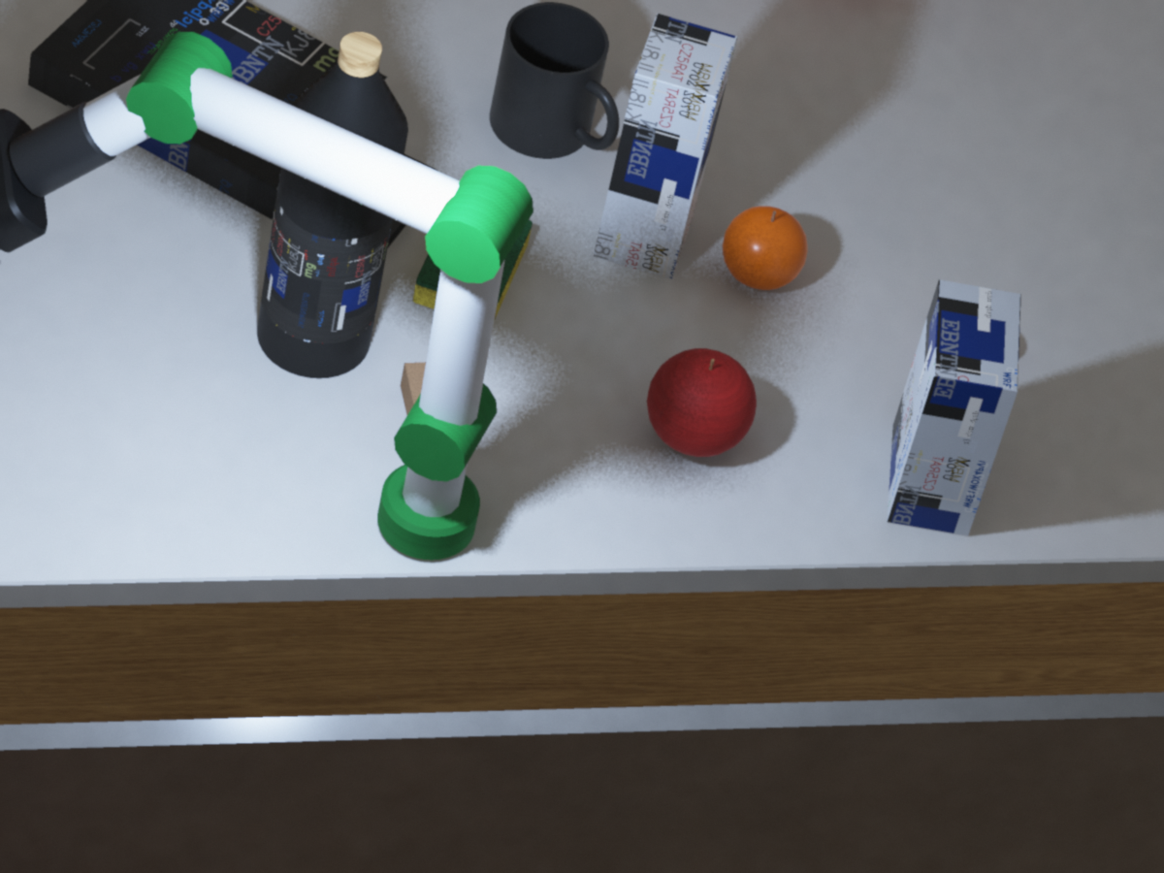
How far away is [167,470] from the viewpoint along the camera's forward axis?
3352 mm

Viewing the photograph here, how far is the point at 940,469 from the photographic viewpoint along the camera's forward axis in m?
3.379

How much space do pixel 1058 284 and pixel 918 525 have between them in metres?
0.302

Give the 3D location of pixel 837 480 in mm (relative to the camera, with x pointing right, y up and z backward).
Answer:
(196, -34, -3449)

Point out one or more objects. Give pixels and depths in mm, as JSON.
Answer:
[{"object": "box", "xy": [664, 145], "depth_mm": 3458}, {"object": "mug", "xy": [552, 82], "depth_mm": 3564}]

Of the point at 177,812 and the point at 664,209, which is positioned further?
the point at 664,209

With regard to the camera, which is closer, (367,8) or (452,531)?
(452,531)

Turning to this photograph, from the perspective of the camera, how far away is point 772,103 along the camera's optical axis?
146.13 inches

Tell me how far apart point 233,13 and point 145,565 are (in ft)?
1.823

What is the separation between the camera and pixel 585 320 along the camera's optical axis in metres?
3.518

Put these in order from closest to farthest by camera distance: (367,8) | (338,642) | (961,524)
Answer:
(961,524) < (367,8) < (338,642)

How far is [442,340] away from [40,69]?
56.0 cm

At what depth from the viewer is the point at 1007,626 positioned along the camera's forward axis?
450.5 cm

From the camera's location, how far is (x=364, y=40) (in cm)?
323.7

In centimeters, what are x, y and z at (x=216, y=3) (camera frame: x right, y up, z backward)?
(-29.5, 35.0, -363.6)

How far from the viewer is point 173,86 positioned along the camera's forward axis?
3219 millimetres

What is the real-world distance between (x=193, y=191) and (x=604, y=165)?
1.108 ft

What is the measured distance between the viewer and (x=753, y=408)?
3413 mm
